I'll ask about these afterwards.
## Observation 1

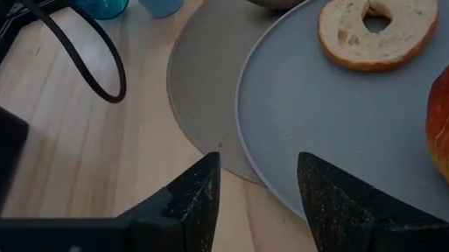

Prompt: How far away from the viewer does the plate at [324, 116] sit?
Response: Approx. 21.9 cm

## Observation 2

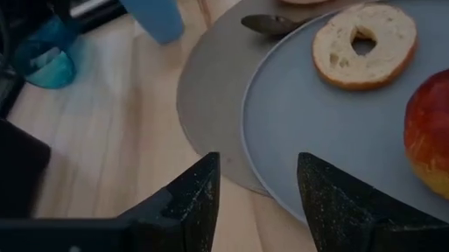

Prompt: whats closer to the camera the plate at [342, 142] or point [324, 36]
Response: The plate at [342, 142]

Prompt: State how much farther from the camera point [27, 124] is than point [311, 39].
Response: Approx. 16.0 cm

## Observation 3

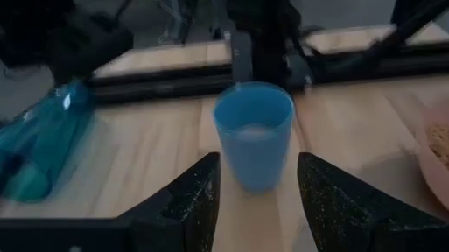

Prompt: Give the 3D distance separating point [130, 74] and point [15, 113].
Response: Approx. 188.0 cm

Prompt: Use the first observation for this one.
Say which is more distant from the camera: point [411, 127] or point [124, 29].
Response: Point [124, 29]

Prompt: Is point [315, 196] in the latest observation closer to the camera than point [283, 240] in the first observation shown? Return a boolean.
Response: True

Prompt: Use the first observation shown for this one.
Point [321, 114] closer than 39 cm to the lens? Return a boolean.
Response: True

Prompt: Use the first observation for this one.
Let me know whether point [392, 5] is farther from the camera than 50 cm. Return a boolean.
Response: False

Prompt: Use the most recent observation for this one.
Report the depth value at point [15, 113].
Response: Approx. 193.0 cm

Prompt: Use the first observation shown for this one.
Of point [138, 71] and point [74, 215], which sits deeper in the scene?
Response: Point [138, 71]

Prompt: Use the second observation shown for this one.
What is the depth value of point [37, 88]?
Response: Approx. 53.9 cm

